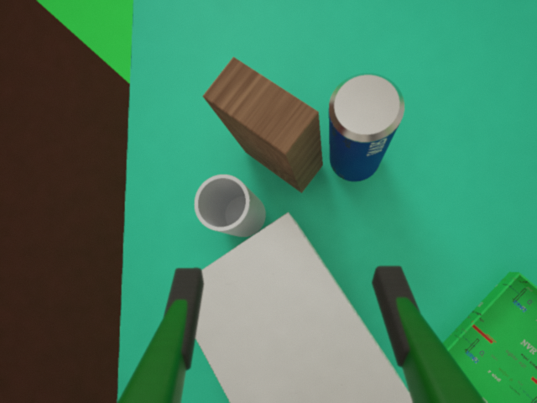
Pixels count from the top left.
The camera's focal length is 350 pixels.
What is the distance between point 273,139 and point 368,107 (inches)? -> 2.8 inches
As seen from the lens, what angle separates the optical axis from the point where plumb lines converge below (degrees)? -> 14 degrees
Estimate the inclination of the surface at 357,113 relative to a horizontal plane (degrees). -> 0 degrees
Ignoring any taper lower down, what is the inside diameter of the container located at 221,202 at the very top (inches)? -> 1.7 inches
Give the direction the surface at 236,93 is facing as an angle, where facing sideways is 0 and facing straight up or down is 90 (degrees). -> 90 degrees
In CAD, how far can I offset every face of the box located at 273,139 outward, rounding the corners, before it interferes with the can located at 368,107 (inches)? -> 0.3 inches
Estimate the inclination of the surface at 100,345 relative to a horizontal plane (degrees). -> 90 degrees
